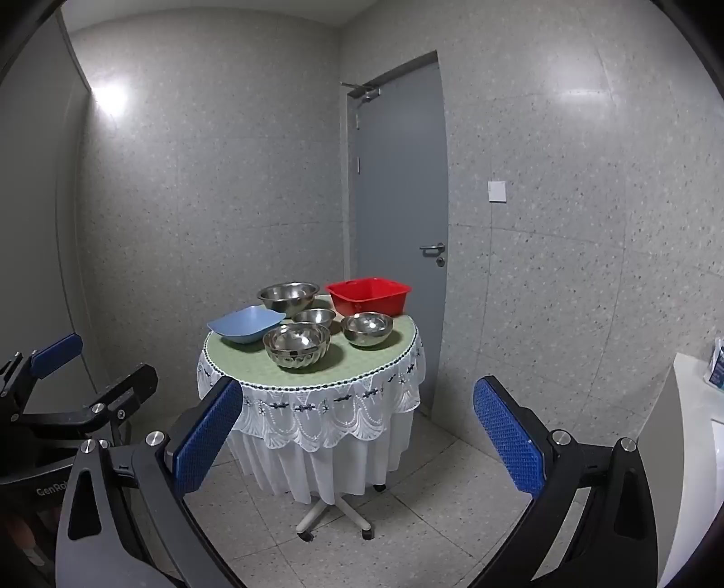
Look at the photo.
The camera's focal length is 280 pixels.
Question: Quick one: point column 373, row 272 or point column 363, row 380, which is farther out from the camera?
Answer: The more distant is point column 373, row 272.

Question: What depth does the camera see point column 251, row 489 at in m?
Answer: Maybe 1.15m.

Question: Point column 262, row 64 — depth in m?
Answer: Estimated at 1.40m.

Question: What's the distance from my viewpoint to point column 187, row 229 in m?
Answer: Roughly 1.45m.

